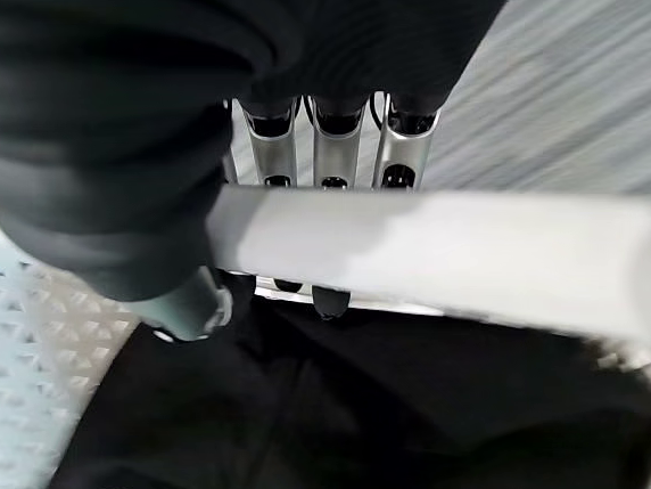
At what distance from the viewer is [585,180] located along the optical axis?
50.6cm

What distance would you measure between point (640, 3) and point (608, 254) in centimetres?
63.6

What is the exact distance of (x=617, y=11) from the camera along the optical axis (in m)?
0.504

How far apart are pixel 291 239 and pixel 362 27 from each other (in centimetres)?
4.3

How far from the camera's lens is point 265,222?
0.281 feet

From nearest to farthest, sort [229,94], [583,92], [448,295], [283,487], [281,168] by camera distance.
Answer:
[229,94]
[448,295]
[281,168]
[283,487]
[583,92]

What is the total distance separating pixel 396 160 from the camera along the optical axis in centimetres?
12.3

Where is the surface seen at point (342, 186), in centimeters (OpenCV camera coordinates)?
(0.6, -2.3, 14.6)

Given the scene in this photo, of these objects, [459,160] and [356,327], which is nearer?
[356,327]

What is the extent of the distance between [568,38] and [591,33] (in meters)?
0.026

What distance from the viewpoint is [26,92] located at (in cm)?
3.7

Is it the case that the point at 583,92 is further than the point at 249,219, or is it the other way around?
the point at 583,92

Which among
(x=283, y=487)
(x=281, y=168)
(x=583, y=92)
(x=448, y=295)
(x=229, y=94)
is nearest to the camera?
(x=229, y=94)

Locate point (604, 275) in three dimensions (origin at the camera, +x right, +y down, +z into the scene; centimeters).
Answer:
(5.1, 0.6, 6.8)

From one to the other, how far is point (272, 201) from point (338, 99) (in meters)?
0.029

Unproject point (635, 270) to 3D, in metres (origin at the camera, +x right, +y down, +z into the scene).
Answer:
(0.055, 0.005, 0.067)

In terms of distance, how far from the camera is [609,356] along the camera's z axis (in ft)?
0.669

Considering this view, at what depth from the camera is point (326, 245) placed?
0.270 ft

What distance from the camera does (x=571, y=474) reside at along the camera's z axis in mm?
189

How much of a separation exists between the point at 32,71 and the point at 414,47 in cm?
6.3

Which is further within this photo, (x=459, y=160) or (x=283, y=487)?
(x=459, y=160)

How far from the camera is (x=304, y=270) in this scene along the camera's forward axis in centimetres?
8.7
